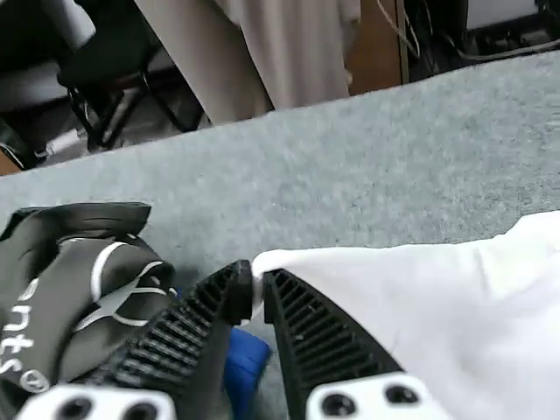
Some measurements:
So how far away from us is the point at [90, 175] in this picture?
The point at [90, 175] sits about 17.7 inches away.

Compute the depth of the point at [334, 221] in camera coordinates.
Estimated at 10.9 inches.

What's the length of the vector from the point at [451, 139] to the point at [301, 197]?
4.4 inches or so.

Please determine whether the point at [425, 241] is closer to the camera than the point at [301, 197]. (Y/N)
Y

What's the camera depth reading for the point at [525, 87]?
Estimated at 11.1 inches.

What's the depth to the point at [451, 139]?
The point at [451, 139] sits about 11.0 inches away.

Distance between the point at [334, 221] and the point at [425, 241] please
Estimated: 2.4 inches.

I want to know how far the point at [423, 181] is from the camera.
Its depth is about 10.5 inches.

